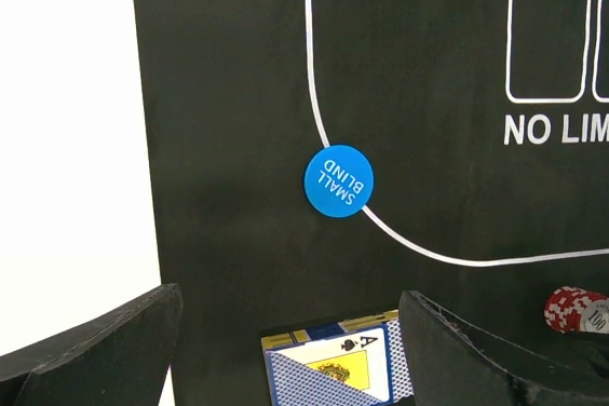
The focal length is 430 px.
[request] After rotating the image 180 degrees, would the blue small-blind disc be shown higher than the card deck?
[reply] no
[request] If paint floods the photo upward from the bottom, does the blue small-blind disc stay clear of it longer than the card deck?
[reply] yes
